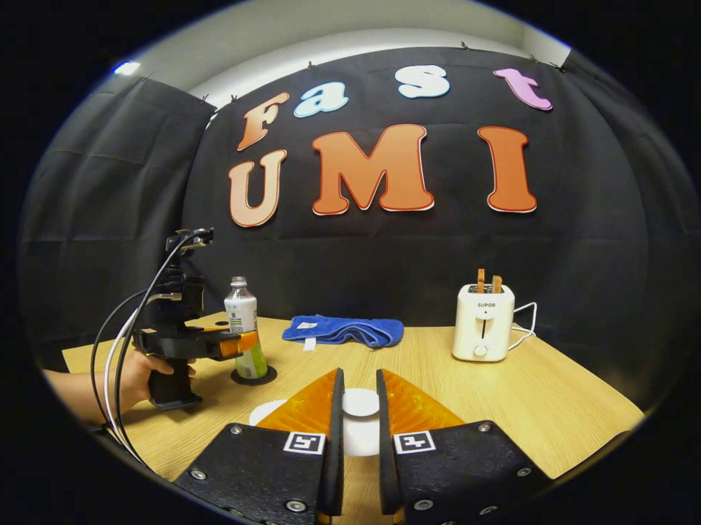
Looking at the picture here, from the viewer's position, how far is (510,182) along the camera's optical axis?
0.478m

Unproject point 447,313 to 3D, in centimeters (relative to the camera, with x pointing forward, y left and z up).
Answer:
(61.1, -27.9, -16.4)

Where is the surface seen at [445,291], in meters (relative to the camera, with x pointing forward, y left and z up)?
(0.602, -0.263, -0.090)

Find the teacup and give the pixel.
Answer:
(355, 434)

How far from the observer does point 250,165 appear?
2.655 feet

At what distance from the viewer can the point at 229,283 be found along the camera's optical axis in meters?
0.845

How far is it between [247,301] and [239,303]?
1.7 centimetres

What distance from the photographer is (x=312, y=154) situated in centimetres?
70.7

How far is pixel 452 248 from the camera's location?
0.577 meters

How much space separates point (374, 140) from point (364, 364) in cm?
69.8

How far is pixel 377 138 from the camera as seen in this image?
0.620 m

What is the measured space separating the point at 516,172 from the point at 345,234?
54.0 centimetres

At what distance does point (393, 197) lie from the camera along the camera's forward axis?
2.019 feet

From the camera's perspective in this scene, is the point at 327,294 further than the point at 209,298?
No

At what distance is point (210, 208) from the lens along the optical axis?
88.2cm

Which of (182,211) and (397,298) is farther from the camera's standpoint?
(182,211)

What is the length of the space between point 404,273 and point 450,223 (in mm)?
202

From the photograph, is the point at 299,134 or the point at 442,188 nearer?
the point at 442,188
